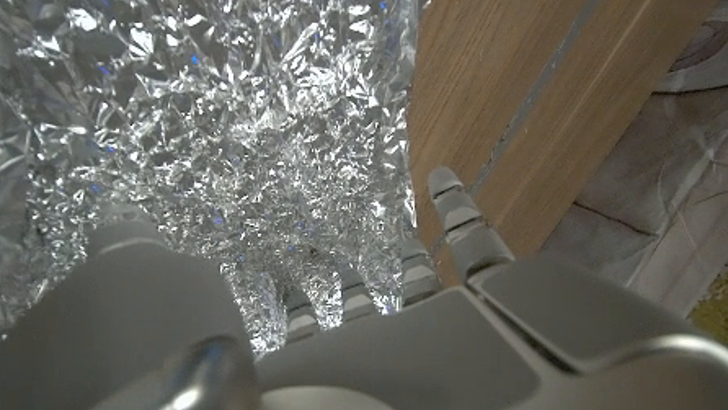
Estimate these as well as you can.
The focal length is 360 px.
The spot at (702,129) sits 534 mm from the camera.
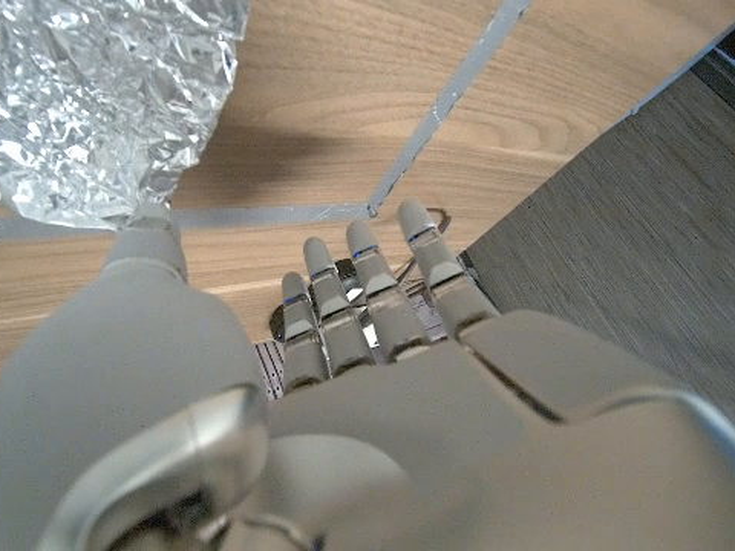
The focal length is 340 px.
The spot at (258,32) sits 140 mm from the camera.
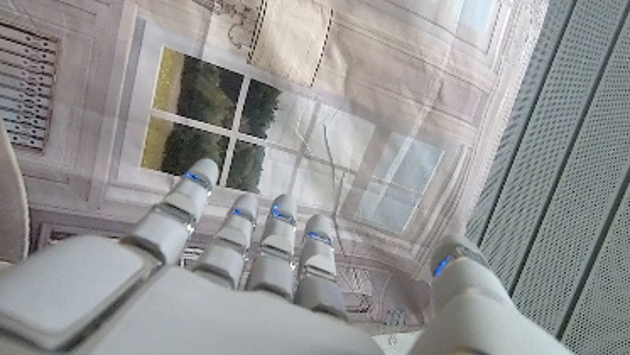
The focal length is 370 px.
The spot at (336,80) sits 627 mm from the camera.
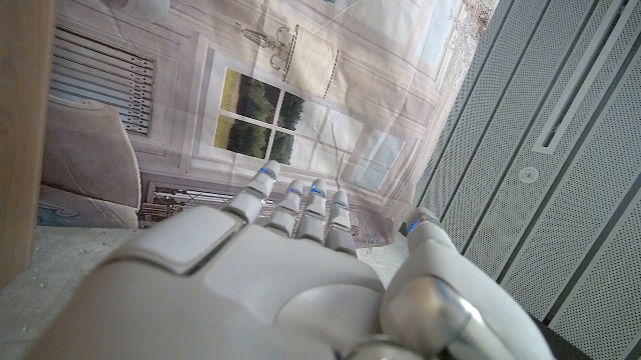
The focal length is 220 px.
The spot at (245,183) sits 579 mm from the camera.
